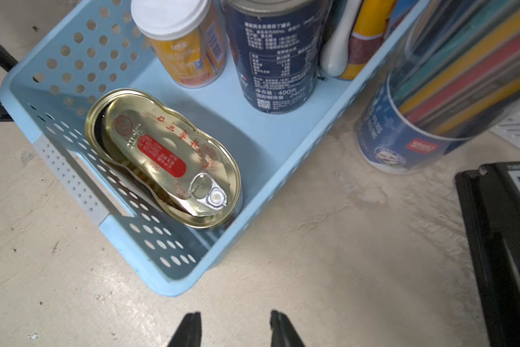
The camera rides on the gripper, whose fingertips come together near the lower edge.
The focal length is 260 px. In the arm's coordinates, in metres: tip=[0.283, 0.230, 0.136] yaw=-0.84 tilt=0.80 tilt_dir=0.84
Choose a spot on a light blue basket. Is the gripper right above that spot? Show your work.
Light blue basket: at (69, 70)
Spot straight below the gripper: (253, 303)
Error right in the picture ≈ -0.165 m
Error up in the picture ≈ 0.188 m
Picture right, in the arm's axes = (cos(yaw), sin(yaw)) = (cos(-0.84), sin(-0.84)) = (0.667, -0.745)
Picture up, in the arm's axes = (-sin(yaw), cos(yaw)) = (0.745, 0.667)
Move = error right * picture right + error up * picture up = -0.165 * (0.667, -0.745) + 0.188 * (0.745, 0.667) = (0.030, 0.248) m
Target = tip + move = (0.283, 0.230) + (0.030, 0.248) = (0.313, 0.478) m
Distance to move = sqrt(0.030^2 + 0.248^2) = 0.250 m
Lined up (within 0.02 m)? 0.250 >= 0.02, so no
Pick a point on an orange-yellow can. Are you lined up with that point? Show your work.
Orange-yellow can: at (173, 10)
Spot straight below the gripper: (253, 303)
Error right in the picture ≈ -0.056 m
Error up in the picture ≈ 0.209 m
Picture right, in the arm's axes = (cos(yaw), sin(yaw)) = (cos(-0.84), sin(-0.84)) = (0.667, -0.745)
Picture up, in the arm's axes = (-sin(yaw), cos(yaw)) = (0.745, 0.667)
Move = error right * picture right + error up * picture up = -0.056 * (0.667, -0.745) + 0.209 * (0.745, 0.667) = (0.118, 0.181) m
Target = tip + move = (0.283, 0.230) + (0.118, 0.181) = (0.401, 0.411) m
Distance to move = sqrt(0.118^2 + 0.181^2) = 0.216 m
Lined up (within 0.02 m)? 0.216 >= 0.02, so no
